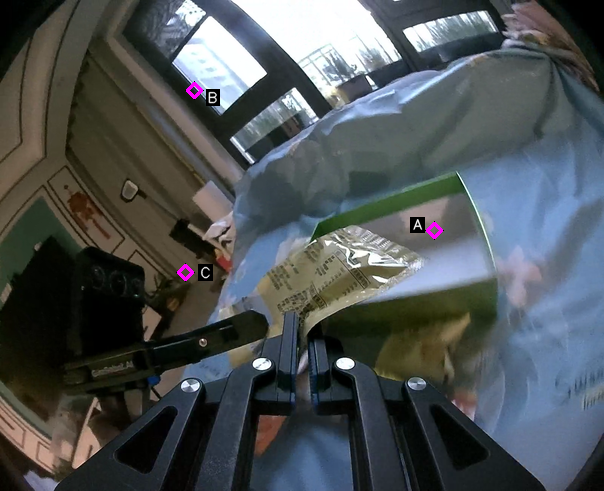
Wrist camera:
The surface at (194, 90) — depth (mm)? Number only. 1094
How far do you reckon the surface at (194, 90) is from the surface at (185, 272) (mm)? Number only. 1757
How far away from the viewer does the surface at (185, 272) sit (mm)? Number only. 2242
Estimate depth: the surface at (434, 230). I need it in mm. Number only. 326
